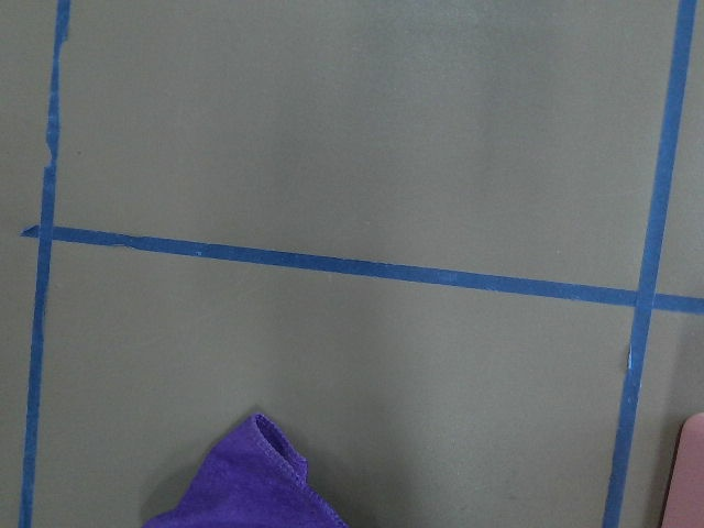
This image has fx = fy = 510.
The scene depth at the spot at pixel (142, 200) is three hundred forty-seven millimetres.
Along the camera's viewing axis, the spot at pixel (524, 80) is three hundred sixteen millimetres out.
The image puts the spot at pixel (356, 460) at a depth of three hundred forty-two millimetres.
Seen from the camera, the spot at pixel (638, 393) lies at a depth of three hundred eighteen millimetres.
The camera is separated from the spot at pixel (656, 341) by three hundred sixteen millimetres.
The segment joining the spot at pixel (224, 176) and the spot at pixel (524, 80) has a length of two hundred one millimetres.
